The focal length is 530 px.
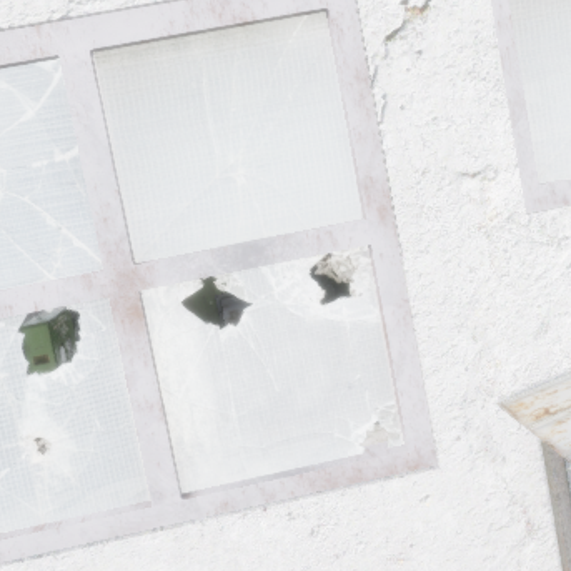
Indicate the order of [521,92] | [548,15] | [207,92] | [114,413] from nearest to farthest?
[521,92], [548,15], [114,413], [207,92]

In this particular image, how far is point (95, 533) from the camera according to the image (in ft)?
9.12

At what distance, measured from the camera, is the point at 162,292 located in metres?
19.2

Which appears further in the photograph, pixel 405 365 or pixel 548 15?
pixel 548 15

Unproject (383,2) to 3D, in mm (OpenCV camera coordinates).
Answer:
(472, -1365, 2420)

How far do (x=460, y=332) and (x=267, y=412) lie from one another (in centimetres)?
754

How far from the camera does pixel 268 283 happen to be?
35.7ft

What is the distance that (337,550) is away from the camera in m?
2.92

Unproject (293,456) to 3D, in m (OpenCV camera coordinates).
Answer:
(0.09, 2.48, 8.48)

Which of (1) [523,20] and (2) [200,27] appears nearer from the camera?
(2) [200,27]

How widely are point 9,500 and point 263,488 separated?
24.6 feet

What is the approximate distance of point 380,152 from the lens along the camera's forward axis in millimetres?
2593

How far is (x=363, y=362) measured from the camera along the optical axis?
1163 cm

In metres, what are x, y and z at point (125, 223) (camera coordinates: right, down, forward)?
(-0.78, -0.31, 2.52)

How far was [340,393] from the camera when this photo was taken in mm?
10335

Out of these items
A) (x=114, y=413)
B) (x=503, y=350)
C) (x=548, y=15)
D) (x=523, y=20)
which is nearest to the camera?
(x=503, y=350)

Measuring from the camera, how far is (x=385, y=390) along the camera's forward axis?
10151mm

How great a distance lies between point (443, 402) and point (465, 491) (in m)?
0.48

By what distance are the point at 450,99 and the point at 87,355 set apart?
13581 millimetres

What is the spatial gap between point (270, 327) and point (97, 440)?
3.85 meters

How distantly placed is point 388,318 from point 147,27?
1.85 metres

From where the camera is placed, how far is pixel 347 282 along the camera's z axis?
567 inches

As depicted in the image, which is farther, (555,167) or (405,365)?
(555,167)
